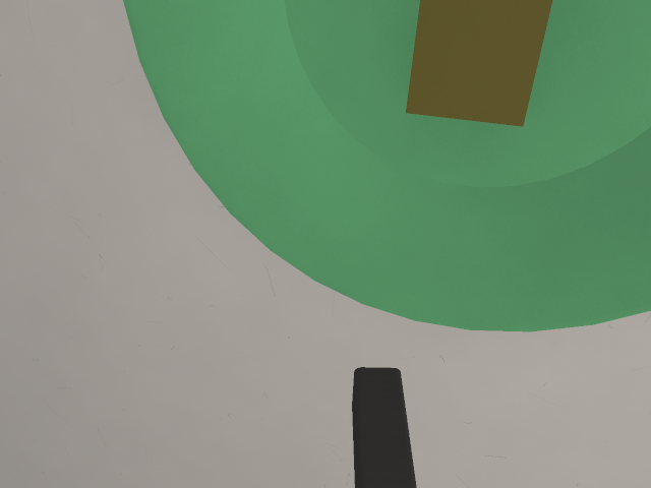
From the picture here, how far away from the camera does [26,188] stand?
25.3 cm

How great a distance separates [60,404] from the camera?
0.32 meters

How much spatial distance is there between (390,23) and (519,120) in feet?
0.18

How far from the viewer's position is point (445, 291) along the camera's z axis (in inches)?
7.93

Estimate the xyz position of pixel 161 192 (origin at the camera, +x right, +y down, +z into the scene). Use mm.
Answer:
(-74, -23, 235)

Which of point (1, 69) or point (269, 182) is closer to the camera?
point (269, 182)

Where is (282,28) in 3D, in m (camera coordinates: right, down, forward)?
(-0.015, -0.077, 0.186)

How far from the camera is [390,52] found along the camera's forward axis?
0.18 metres

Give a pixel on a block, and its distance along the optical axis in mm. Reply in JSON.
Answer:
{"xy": [476, 59], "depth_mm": 156}

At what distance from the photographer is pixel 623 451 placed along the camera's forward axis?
23.4 cm

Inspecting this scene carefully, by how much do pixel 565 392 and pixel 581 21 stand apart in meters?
0.15

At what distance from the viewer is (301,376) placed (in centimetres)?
26.2

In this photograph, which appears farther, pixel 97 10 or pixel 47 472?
pixel 47 472

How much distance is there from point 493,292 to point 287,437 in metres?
0.15

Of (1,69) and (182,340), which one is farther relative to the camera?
(182,340)

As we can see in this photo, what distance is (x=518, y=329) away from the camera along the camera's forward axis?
0.20 meters

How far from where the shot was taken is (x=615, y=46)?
0.16m

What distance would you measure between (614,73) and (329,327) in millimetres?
152
